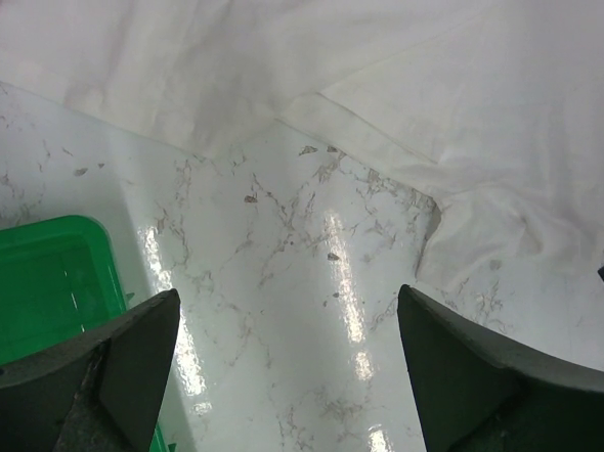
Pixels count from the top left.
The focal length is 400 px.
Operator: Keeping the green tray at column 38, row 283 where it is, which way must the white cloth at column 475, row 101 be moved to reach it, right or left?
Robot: left
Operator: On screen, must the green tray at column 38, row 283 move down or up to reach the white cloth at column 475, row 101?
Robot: up
